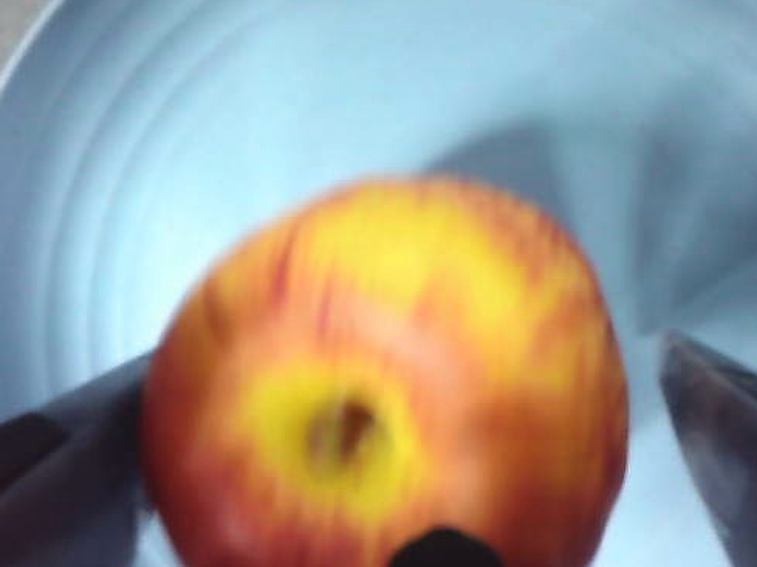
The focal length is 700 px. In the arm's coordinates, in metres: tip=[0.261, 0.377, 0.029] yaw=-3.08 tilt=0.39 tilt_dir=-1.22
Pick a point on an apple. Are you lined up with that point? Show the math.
Apple: pixel (389, 419)
Going straight down, the gripper lands at: (432, 349)
Offset right in the image ≈ 0.000 m
Offset up in the image ≈ 0.002 m
Image right, in the arm's axes = (cos(yaw), sin(yaw)) = (cos(-3.08), sin(-3.08)) = (-0.998, -0.062)
Image up, in the arm's axes = (-sin(yaw), cos(yaw)) = (0.062, -0.998)
Move = offset right × image right + offset up × image up = 0.000 × (-0.998, -0.062) + 0.002 × (0.062, -0.998) = (0.000, -0.002) m
Goal = tip + move = (0.261, 0.377) + (0.000, -0.002) = (0.261, 0.375) m
Distance to move = √(0.000² + (-0.002)²) = 0.002 m
Lined up (within 0.02 m)? 0.002 < 0.02, so yes
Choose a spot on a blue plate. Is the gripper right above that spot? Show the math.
Blue plate: pixel (389, 14)
Going straight down, the gripper lands at: (432, 349)
Offset right in the image ≈ -0.011 m
Offset up in the image ≈ 0.067 m
Image right, in the arm's axes = (cos(yaw), sin(yaw)) = (cos(-3.08), sin(-3.08)) = (-0.998, -0.062)
Image up, in the arm's axes = (-sin(yaw), cos(yaw)) = (0.062, -0.998)
Move = offset right × image right + offset up × image up = -0.011 × (-0.998, -0.062) + 0.067 × (0.062, -0.998) = (0.015, -0.066) m
Goal = tip + move = (0.261, 0.377) + (0.015, -0.066) = (0.276, 0.311) m
Distance to move = √(0.015² + (-0.066)²) = 0.068 m
Lined up (within 0.02 m)? 0.068 ≥ 0.02, so no
